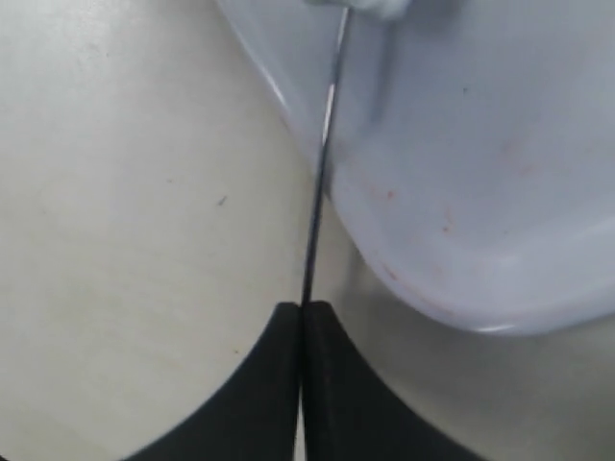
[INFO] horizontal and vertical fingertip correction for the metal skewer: 0.1 inches to the right, 1.0 inches up
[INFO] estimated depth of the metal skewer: 5.0 inches
